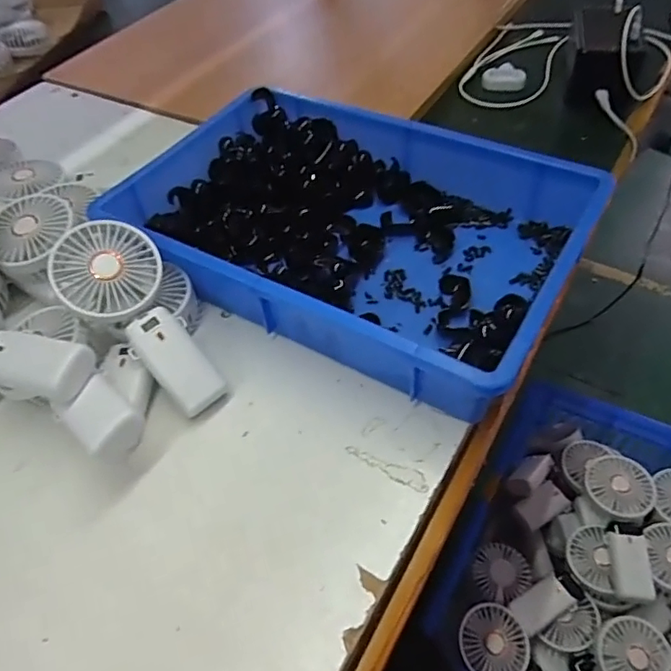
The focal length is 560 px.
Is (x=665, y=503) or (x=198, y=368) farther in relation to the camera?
(x=665, y=503)

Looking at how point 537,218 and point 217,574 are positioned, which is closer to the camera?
point 217,574

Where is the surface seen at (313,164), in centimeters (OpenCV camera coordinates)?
(-2.5, -19.8, 65.4)

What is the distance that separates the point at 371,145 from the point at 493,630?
614 millimetres

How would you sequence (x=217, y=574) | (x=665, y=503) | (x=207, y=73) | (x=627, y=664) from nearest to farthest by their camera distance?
(x=217, y=574) < (x=627, y=664) < (x=665, y=503) < (x=207, y=73)

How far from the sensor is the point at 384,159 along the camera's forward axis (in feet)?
2.17

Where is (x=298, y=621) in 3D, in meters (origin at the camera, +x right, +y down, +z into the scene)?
(-0.024, 0.188, 0.372)

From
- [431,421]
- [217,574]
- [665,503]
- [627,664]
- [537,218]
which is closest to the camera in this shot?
[217,574]

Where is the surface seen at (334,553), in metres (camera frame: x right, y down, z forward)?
(-0.001, 0.154, 0.399)

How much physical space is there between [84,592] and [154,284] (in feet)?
0.79

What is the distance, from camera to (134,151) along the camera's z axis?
77.4cm

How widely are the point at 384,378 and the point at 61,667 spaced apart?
0.30 m

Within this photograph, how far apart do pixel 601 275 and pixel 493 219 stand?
118.8cm

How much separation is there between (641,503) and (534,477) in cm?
14.2

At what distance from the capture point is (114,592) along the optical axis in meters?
0.39

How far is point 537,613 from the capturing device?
2.371ft

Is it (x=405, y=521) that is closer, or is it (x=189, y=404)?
(x=405, y=521)

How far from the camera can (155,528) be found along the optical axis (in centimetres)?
41.5

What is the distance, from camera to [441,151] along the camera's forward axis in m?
0.63

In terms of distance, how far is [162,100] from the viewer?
87.1 cm

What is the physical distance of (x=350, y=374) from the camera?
0.50m

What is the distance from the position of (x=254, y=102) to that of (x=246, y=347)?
13.40 inches

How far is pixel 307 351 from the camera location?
1.700 ft
